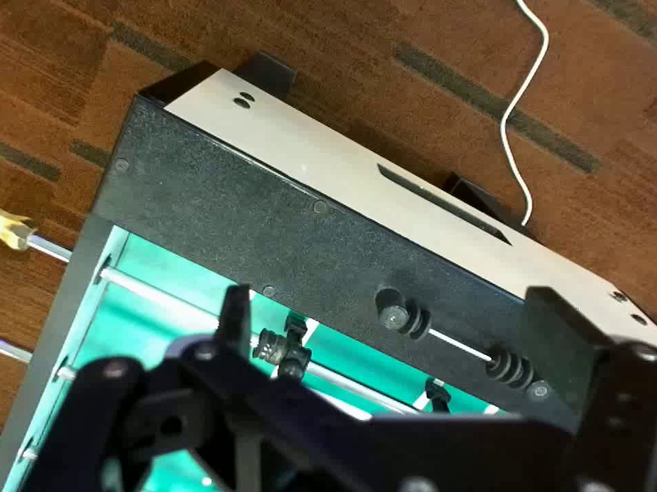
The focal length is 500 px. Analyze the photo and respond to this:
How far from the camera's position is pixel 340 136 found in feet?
2.40

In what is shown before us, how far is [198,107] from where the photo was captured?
47.4 centimetres

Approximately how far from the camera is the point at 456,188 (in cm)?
138.1

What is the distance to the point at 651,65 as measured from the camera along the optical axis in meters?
1.38

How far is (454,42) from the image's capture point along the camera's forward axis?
1.31 meters

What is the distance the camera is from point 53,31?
4.242 feet

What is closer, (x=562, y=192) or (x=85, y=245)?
(x=85, y=245)

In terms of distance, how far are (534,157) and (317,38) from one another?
0.69 meters

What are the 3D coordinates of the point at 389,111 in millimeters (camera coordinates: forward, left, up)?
(1376, -163, 364)

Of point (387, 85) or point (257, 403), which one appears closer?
point (257, 403)

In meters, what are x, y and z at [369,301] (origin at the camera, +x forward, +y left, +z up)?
(0.505, -0.040, -0.056)

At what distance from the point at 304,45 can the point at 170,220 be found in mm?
973

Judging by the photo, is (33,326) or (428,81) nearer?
(428,81)

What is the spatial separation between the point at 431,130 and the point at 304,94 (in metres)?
0.36

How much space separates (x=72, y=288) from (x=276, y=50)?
980mm

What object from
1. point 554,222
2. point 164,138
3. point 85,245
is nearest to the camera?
point 164,138

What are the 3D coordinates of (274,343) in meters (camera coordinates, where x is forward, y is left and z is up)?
(0.556, 0.061, -0.109)

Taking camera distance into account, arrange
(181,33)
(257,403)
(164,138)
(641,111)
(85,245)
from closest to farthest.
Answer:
1. (257,403)
2. (164,138)
3. (85,245)
4. (181,33)
5. (641,111)

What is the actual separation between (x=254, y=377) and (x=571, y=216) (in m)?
1.65

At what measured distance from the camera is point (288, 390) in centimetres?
9.4

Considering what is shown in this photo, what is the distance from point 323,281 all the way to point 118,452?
40.6 centimetres

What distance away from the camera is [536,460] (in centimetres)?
8.8

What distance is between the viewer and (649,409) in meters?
0.09
